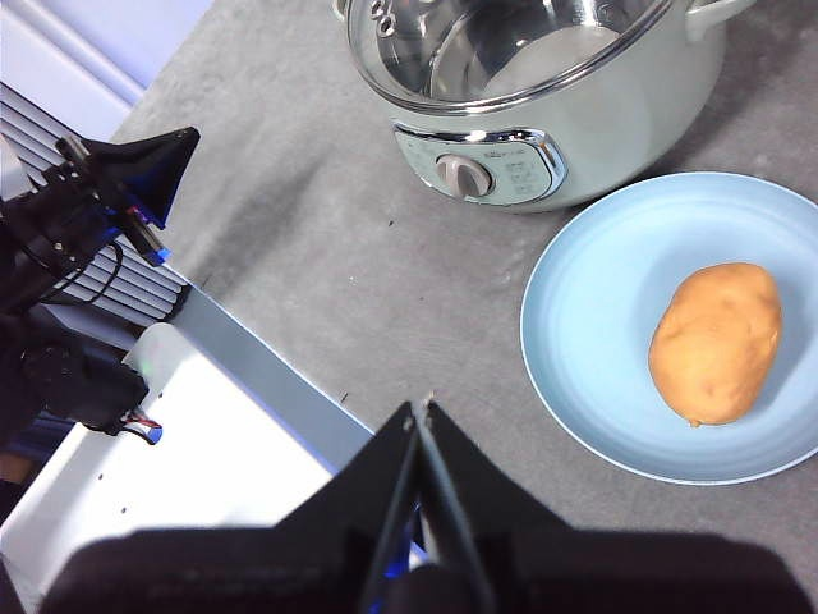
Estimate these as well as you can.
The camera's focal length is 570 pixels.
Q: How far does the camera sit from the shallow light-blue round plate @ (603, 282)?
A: 40.4 cm.
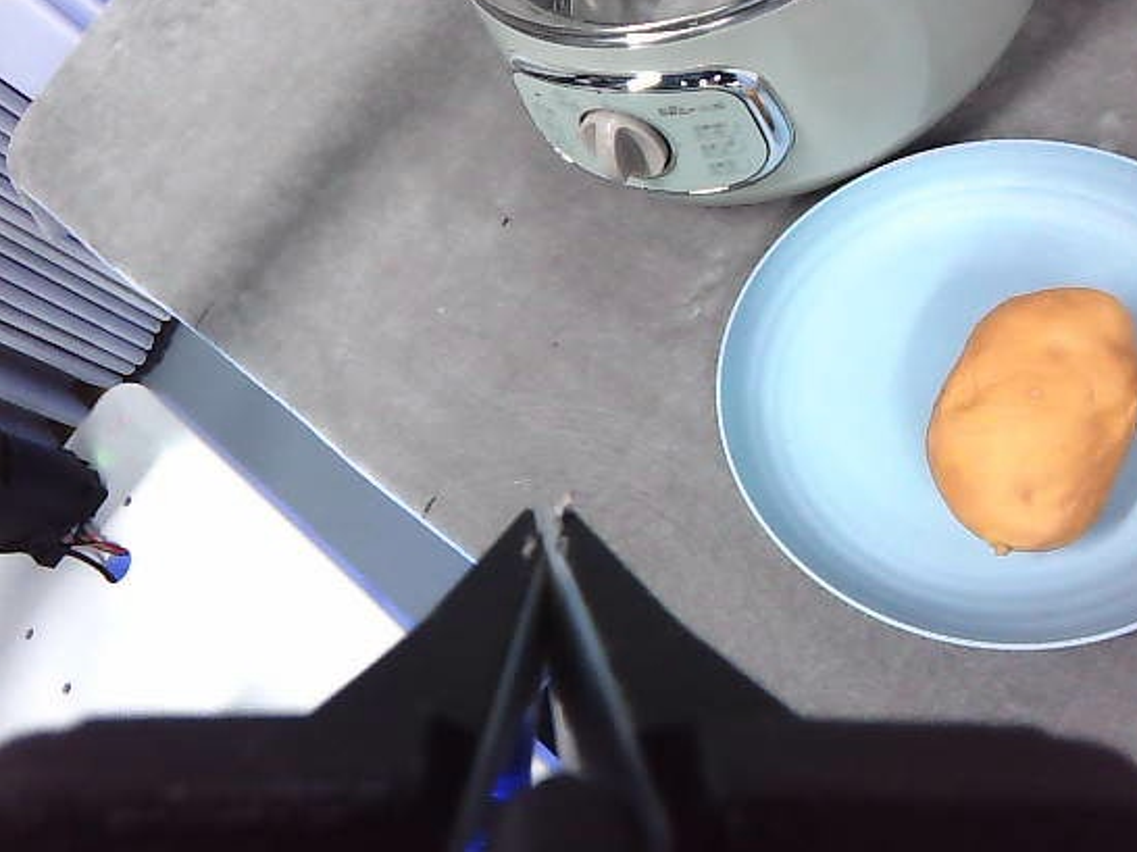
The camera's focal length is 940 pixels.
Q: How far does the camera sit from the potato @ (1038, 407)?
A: 30.8 cm.
